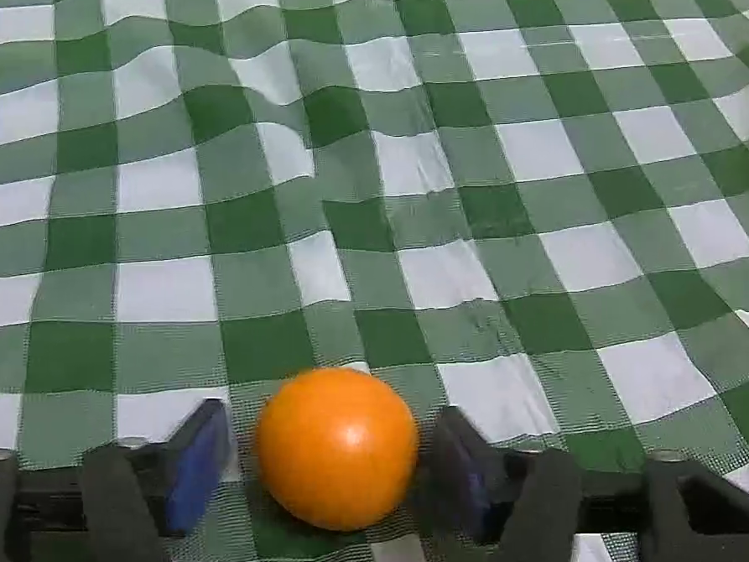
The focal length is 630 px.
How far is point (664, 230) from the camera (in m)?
0.23
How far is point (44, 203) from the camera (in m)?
0.23
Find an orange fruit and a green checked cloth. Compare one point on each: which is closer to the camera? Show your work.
Orange fruit: at (336, 437), depth: about 11.8 cm
Green checked cloth: at (532, 66), depth: about 28.0 cm
Compare the depths: 11.8 < 28.0
Answer: orange fruit
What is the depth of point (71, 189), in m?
0.24
